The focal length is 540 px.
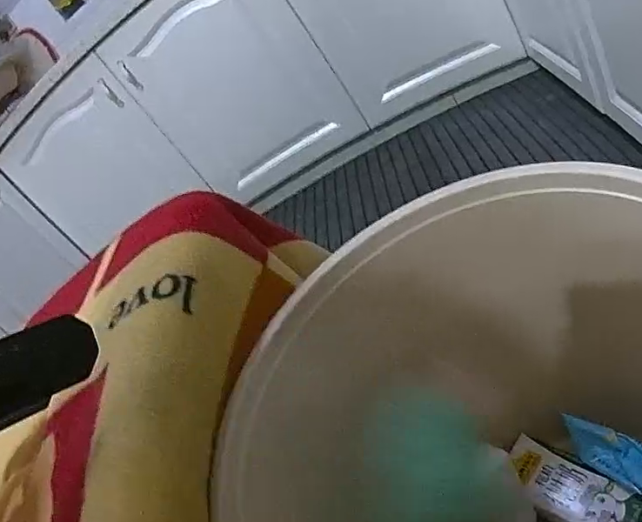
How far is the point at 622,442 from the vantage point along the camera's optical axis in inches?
12.04

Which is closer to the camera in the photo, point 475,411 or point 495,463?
point 495,463

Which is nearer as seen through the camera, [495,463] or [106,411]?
[106,411]

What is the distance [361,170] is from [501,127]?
38.4 cm

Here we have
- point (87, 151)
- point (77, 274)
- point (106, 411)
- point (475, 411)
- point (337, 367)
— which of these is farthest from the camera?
point (87, 151)

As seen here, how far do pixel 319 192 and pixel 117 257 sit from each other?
1.14 metres

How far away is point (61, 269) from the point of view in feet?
4.88

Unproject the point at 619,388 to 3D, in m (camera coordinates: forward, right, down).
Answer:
(0.311, 0.198, 0.080)

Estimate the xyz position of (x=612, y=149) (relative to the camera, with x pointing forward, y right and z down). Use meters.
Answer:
(0.926, 0.540, -0.247)

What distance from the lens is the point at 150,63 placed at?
1300 millimetres

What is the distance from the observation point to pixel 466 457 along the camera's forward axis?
0.33 metres

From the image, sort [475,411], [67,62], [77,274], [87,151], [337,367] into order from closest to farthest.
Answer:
[337,367] < [475,411] < [77,274] < [67,62] < [87,151]

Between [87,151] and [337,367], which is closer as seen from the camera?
[337,367]

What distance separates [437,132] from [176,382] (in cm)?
124.4

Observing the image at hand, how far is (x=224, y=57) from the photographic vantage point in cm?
131.2

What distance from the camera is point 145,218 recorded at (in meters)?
0.37

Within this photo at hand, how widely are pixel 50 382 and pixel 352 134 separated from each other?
1.40 m

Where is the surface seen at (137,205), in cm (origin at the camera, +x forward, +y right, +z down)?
(154.1, -54.8, -18.7)

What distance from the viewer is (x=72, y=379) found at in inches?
5.17

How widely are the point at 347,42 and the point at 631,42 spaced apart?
2.547 ft

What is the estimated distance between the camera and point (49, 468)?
0.22m

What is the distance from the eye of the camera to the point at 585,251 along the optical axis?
0.26m

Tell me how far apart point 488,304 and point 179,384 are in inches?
7.31
